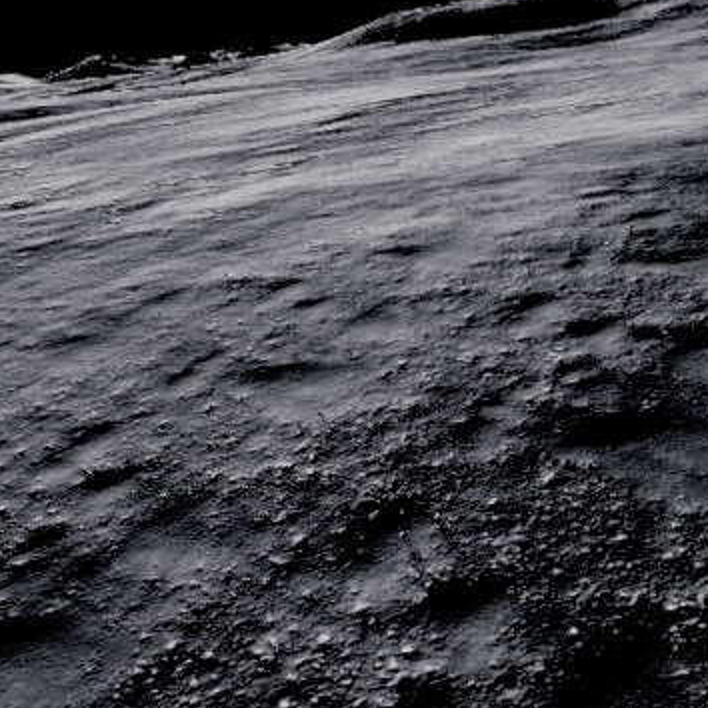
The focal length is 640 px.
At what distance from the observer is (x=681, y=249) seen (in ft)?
30.6

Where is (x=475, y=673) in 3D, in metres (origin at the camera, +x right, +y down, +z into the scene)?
(0.85, 2.23, 4.35)

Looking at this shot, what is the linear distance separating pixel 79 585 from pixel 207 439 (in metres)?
2.08

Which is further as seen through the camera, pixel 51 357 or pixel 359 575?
pixel 51 357

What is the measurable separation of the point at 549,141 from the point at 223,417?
13363 millimetres

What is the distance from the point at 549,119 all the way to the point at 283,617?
65.2 feet

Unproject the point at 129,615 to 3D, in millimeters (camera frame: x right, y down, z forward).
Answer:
(-1887, 2197, 5302)

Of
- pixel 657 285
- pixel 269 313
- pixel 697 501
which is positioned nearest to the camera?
pixel 697 501

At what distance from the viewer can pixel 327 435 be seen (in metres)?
6.88

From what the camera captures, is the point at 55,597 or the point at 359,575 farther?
the point at 55,597

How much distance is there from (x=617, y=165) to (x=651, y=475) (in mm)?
10293

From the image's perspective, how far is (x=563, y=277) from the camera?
911 cm

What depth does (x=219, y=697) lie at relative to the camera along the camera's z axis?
453 centimetres

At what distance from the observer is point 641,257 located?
9.30 m

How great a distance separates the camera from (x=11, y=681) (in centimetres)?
495

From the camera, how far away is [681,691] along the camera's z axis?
4.00m

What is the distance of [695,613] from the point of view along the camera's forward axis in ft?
14.5

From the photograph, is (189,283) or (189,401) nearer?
(189,401)

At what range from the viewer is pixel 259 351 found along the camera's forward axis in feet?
29.0

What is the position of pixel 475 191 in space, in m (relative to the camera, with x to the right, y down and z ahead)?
(2.59, -3.46, 13.81)

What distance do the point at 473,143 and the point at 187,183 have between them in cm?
892

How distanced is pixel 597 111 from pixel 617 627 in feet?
66.8

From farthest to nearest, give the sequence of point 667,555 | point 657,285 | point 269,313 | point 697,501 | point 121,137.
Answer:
point 121,137 → point 269,313 → point 657,285 → point 697,501 → point 667,555
